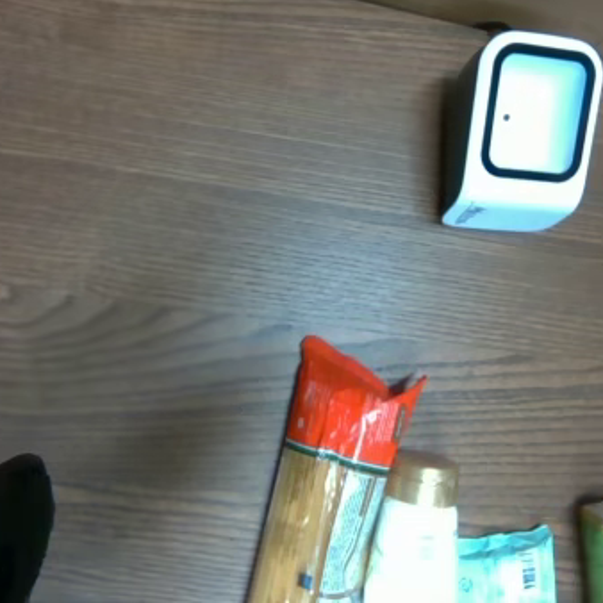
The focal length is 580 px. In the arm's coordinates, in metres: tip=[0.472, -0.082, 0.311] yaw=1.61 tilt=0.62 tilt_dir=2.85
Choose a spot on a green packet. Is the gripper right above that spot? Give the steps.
Green packet: pixel (505, 559)
Where the gripper would land: (241, 385)
Offset right in the image ≈ 0.186 m
Offset up in the image ≈ -0.120 m
Image right, in the arm's axes = (cos(yaw), sin(yaw)) = (cos(1.61), sin(1.61)) = (-0.039, 0.999)
Image up, in the arm's axes = (-sin(yaw), cos(yaw)) = (-0.999, -0.039)
Move = offset right × image right + offset up × image up = 0.186 × (-0.039, 0.999) + (-0.120) × (-0.999, -0.039) = (0.113, 0.190) m
New position = tip + move = (0.472, -0.082) + (0.113, 0.190) = (0.585, 0.108) m
Distance to move = √(0.113² + 0.190²) = 0.221 m
Lined up (within 0.02 m)? 0.221 ≥ 0.02, so no
